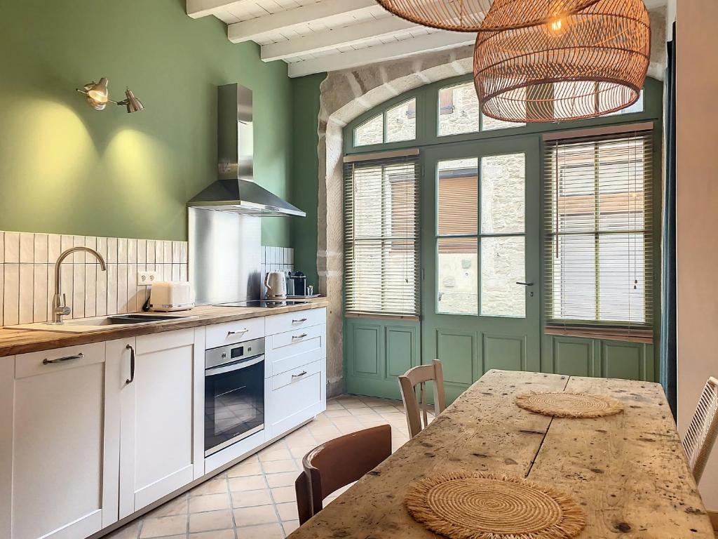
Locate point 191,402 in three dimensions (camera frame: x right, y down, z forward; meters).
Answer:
(-0.89, 0.71, 2.85)

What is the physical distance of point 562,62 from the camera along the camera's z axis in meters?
1.79

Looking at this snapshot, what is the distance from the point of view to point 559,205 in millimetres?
4020

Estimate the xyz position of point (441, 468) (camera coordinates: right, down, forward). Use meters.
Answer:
(0.21, 0.50, 1.34)

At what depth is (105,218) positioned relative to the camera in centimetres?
306

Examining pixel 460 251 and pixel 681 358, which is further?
pixel 460 251

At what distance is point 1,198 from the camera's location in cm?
251

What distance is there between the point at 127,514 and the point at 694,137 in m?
3.16

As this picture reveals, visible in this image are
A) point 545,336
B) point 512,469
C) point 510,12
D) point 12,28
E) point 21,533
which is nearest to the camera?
point 512,469

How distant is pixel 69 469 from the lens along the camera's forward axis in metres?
2.19

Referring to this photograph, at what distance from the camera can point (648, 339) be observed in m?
3.74

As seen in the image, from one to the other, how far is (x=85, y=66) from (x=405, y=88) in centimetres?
259

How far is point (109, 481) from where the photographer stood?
2.36m

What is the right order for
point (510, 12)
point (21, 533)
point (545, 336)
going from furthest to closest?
1. point (545, 336)
2. point (21, 533)
3. point (510, 12)

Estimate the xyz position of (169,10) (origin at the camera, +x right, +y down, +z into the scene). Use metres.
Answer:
(-1.25, -1.70, 3.53)

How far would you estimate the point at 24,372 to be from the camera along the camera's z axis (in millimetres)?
2008

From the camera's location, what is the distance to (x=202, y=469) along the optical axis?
292cm

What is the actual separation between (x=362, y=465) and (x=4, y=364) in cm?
141

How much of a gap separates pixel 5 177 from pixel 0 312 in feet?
2.08

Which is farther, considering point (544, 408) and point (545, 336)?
point (545, 336)

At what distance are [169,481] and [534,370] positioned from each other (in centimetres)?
270

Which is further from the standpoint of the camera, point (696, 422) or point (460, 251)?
point (460, 251)

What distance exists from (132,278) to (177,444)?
1.05 metres
